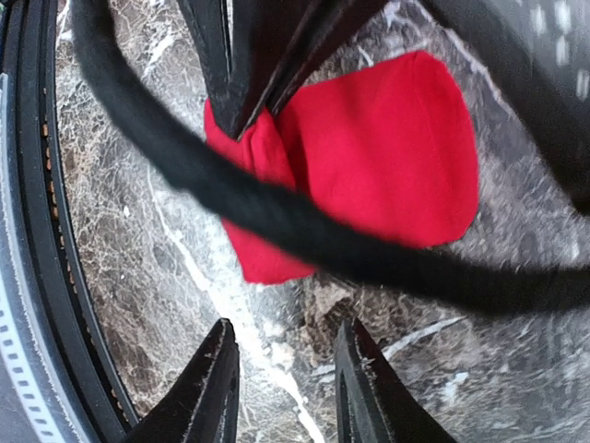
Horizontally, the bright red fabric sock @ column 375, row 142 is offset from the gripper to the right.
In the gripper's forward direction, the gap from the tips to the bright red fabric sock @ column 375, row 142 measures 7 centimetres.
